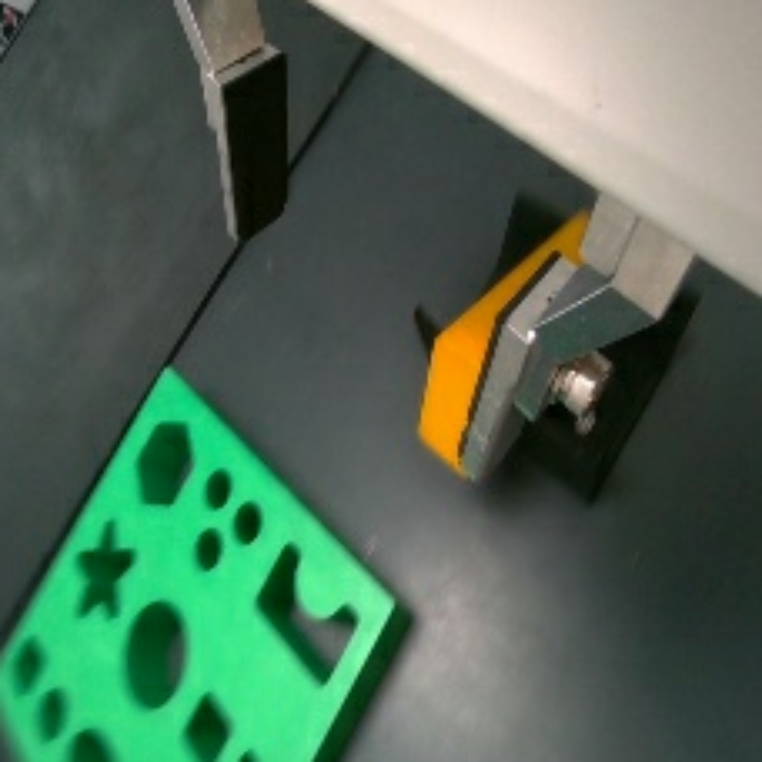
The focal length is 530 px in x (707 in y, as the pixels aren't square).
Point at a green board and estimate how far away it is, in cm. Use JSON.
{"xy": [195, 660], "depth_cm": 33.9}
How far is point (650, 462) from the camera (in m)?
0.32
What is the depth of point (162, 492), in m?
0.41
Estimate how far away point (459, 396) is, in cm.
24.4
